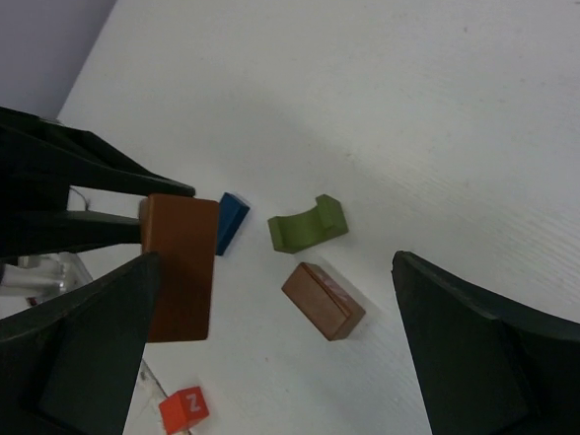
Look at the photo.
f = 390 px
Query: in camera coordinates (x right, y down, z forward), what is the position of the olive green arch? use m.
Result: (0.022, 0.018, 0.338)
